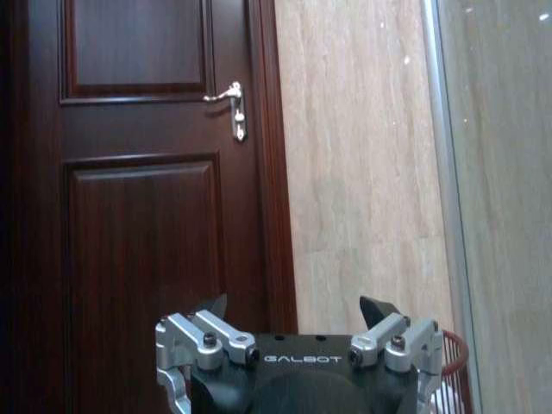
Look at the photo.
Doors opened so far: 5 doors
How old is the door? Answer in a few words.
Can't tell from the photo.
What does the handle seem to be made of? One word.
Metal
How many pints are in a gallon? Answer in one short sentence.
There are 8 pints in a gallon.
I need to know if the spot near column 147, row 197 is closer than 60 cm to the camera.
no
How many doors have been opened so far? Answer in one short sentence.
5 doors have been opened so far.
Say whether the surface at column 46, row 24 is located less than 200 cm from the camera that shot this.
yes
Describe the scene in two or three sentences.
A dark reddish-brown paneled door with a silver lever handle stands closed beside a beige wall. A shiny vertical strip runs down the wall on the right. At the bottom is a black and silver robot gripper, with part of a reddish-brown rimmed object behind it.
